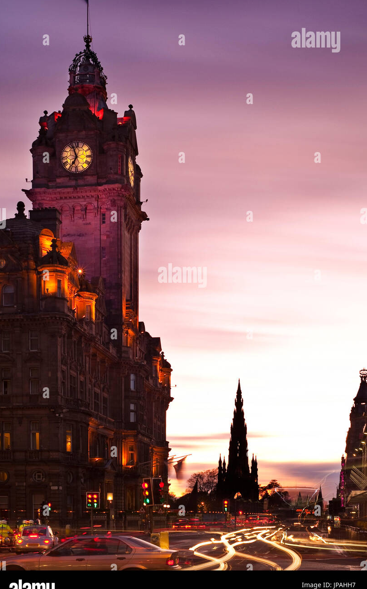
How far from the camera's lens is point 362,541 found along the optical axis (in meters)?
62.8

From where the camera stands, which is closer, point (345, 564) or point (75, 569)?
point (75, 569)

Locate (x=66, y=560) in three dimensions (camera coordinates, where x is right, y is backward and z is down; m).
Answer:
(-3.73, -28.55, 8.51)

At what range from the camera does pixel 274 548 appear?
176 ft

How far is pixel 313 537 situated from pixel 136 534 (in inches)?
1018

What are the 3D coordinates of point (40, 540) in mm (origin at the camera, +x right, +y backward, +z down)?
(-7666, -47926, 13209)

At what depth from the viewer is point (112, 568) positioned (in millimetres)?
28132

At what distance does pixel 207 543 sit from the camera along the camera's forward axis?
2335 inches

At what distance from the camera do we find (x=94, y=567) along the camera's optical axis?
1109 inches

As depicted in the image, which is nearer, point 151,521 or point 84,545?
point 84,545

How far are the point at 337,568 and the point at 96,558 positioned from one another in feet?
42.6

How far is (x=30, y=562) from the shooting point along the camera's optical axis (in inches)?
1117

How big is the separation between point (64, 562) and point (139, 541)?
266 centimetres

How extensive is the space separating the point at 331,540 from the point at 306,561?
90.0ft

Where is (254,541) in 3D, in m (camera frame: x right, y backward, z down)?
(5.13, -64.15, 17.74)

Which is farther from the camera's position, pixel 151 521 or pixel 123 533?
pixel 123 533

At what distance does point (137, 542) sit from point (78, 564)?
2134mm

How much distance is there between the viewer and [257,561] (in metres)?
41.6

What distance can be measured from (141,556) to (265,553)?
21.5 m

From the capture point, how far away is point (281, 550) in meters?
51.9
